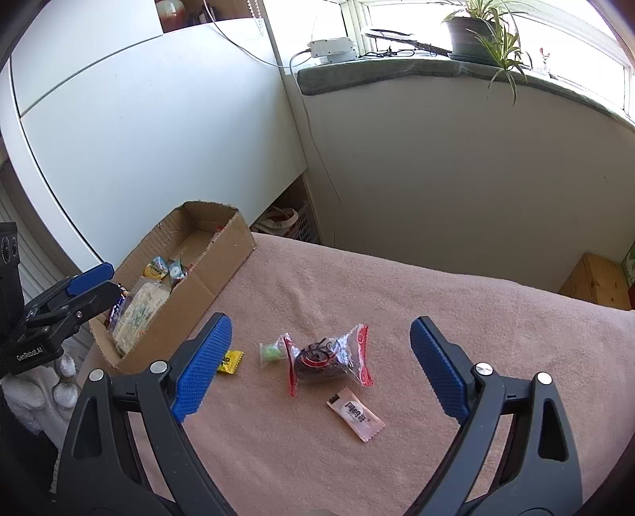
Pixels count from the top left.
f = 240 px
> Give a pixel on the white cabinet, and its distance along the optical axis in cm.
<159, 130>, 34 cm
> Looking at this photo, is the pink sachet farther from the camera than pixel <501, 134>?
no
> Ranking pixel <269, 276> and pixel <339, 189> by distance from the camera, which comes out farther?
pixel <339, 189>
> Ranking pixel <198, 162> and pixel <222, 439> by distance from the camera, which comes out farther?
pixel <198, 162>
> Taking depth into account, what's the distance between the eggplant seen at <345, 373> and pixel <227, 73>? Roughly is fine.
not in view
